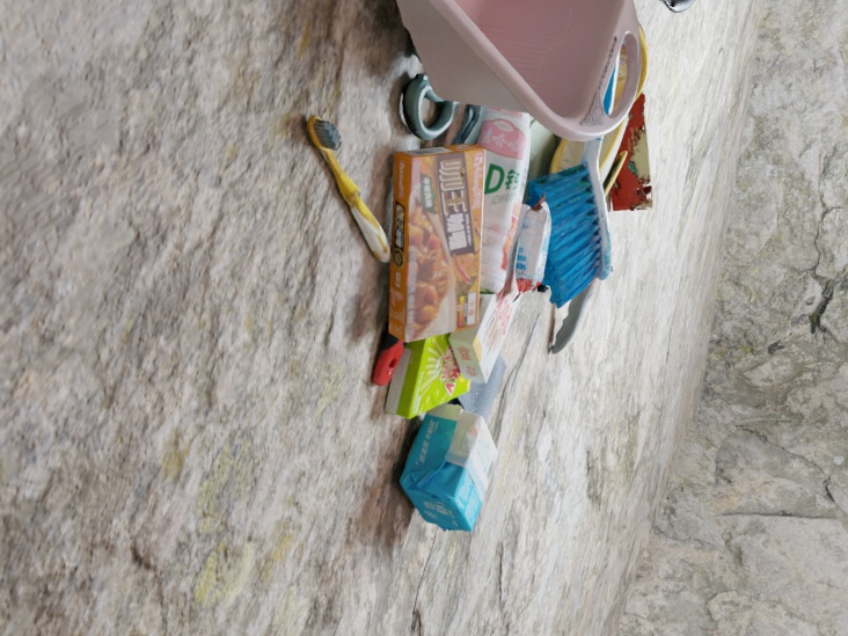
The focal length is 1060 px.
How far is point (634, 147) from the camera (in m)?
1.28
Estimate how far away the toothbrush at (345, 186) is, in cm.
75.1
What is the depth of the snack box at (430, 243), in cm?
85.2
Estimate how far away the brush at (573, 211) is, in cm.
105.0
